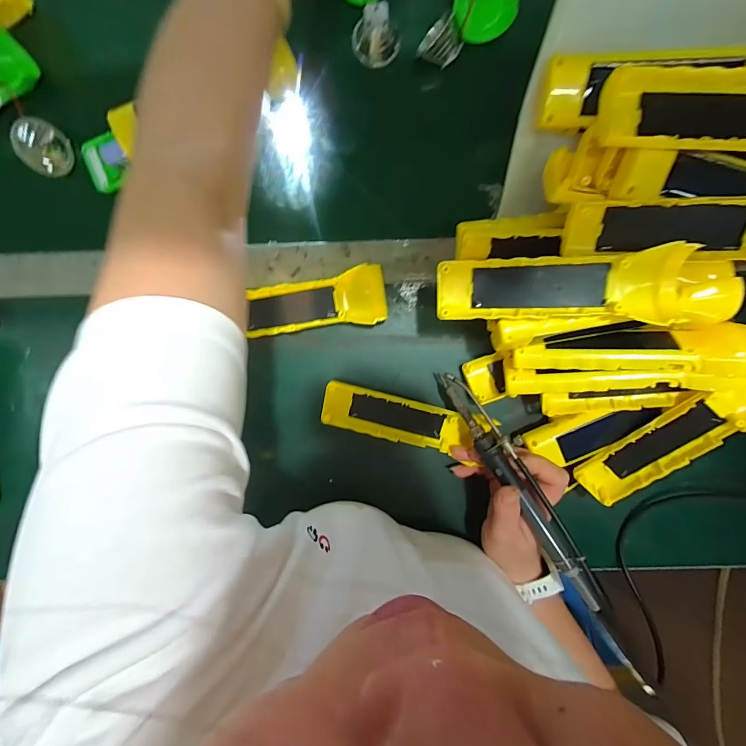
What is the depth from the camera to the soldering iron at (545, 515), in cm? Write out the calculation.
Edges: (443, 373), (656, 695)
Actual size across the line of sight ~ 31.9 cm
Size in the image = sqrt((656 - 443)**2 + (695 - 373)**2) = 386 px
Focal length ~ 370 px
Depth = focal length * actual size / size in the image = 370 * 31.9 / 386 = 30.6 cm
